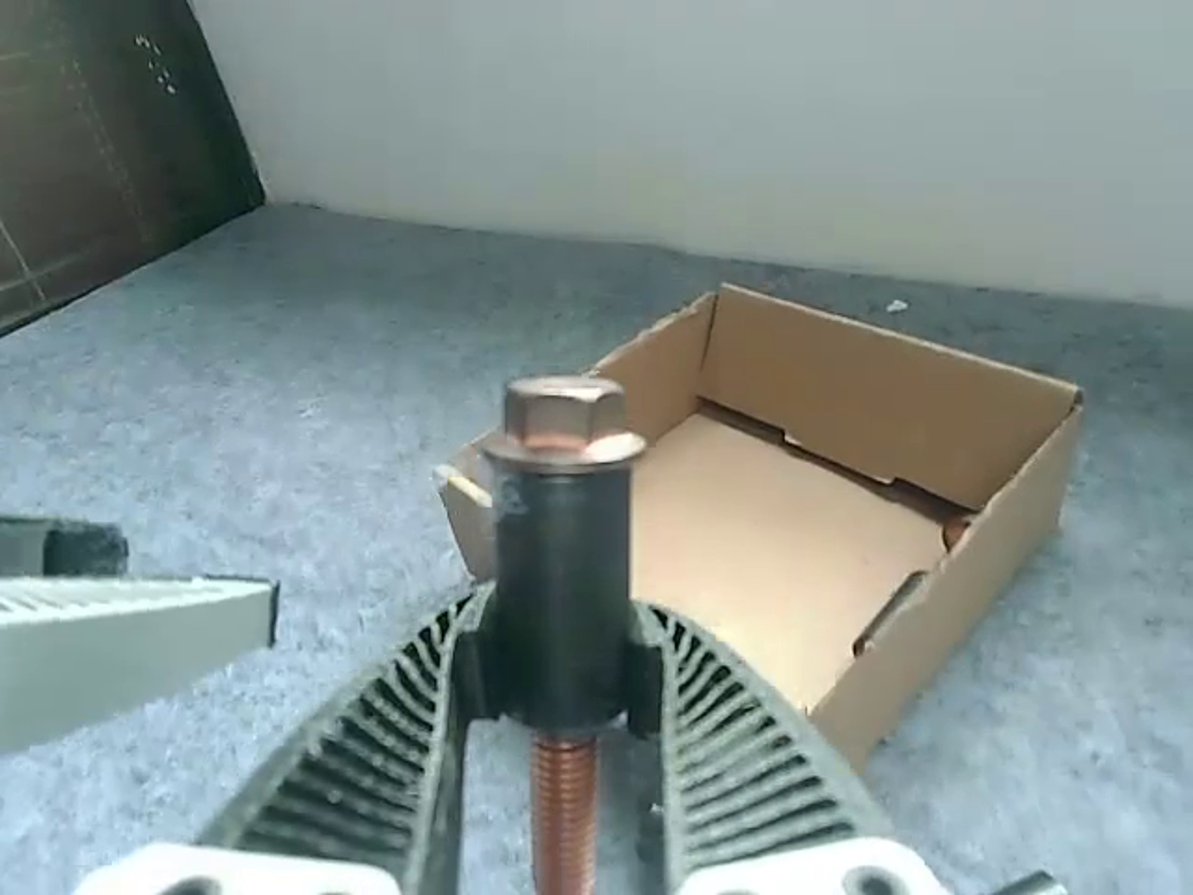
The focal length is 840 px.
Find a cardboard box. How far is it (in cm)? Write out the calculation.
Pixel: (822, 439)
Edges: (645, 332), (994, 598)
Apparent size = √((994 - 645)² + (598 - 332)²) = 439 px
Actual size ≈ 16.3 cm
Distance = focal length · actual size / apparent size = 840 · 16.3 / 439 = 31.2 cm
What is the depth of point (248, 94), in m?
0.66
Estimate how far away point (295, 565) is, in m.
0.34
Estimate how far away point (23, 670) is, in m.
0.12
